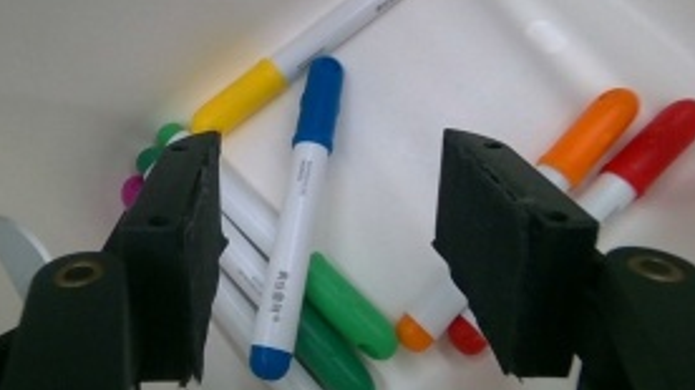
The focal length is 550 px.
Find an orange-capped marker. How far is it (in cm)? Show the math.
Position in the image: (557, 162)
Opposite edges: (576, 121), (608, 150)
Size in pixels = √((608 - 576)² + (150 - 121)²) = 43 px
Real size ≈ 1.7 cm
Distance from the camera = focal length × real size / size in pixels = 550 × 1.7 / 43 = 21.7 cm
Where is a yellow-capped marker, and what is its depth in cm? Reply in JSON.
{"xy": [305, 51], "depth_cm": 24.8}
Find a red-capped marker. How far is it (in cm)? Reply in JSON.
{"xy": [633, 164], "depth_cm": 21.6}
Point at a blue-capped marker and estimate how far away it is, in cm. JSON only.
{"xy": [300, 205], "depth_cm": 22.4}
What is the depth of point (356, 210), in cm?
23.4
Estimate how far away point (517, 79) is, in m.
0.240
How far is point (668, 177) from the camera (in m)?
0.222
